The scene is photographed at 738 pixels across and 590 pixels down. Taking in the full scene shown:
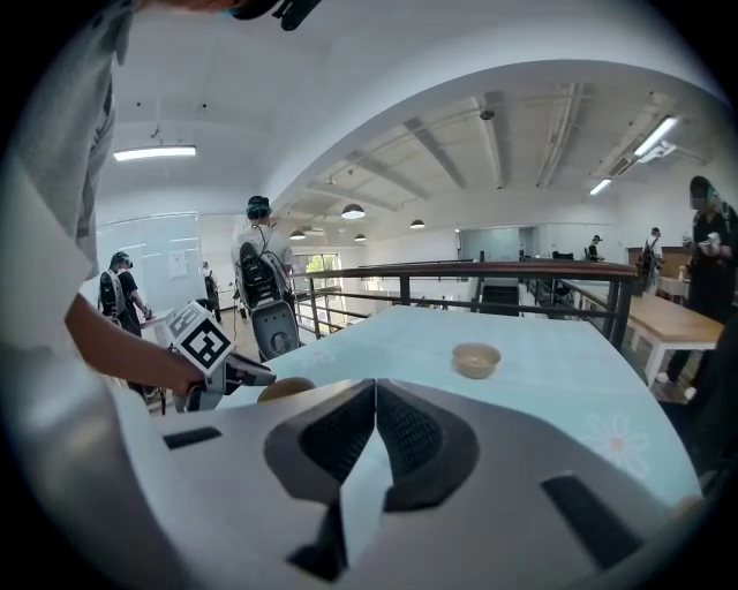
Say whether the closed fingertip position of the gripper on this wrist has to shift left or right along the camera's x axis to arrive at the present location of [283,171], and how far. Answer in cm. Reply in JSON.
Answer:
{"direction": "left", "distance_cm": 129.1}

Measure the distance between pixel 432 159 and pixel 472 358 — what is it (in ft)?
15.74

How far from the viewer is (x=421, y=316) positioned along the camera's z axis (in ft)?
2.69

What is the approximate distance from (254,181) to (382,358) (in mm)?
4370

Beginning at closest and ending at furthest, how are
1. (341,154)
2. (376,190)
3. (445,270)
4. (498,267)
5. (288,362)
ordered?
(288,362), (498,267), (445,270), (341,154), (376,190)

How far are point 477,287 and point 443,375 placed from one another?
532.4cm

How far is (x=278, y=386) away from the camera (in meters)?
0.29

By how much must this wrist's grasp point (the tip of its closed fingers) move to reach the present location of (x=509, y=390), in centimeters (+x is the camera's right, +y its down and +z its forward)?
(28.5, 14.6, 18.4)

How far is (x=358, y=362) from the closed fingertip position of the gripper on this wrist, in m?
0.40

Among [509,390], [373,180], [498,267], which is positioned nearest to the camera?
[509,390]

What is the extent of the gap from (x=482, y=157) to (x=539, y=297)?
11.774 ft

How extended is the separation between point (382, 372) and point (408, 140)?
165.92 inches

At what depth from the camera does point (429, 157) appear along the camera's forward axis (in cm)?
343.3

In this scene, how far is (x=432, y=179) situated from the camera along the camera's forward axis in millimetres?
4567

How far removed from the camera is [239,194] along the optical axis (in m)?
2.78

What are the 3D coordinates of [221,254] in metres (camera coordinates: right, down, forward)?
(-4.482, -1.209, 4.050)

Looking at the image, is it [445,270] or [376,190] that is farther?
[376,190]

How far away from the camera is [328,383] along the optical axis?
1.286 feet

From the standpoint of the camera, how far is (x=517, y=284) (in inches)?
193.48

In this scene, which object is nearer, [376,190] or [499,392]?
[499,392]

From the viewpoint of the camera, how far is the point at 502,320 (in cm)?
64.4

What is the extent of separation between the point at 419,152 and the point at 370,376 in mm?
4718

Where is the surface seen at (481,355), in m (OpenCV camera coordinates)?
(0.264, 0.151, 0.391)

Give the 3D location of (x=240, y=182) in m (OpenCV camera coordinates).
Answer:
(-2.830, -2.356, 2.727)

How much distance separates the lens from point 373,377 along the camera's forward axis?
40.7cm

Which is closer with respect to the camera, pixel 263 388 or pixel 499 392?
pixel 499 392

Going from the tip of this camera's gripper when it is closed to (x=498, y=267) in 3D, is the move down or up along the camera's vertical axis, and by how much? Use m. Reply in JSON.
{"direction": "up", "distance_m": 0.192}
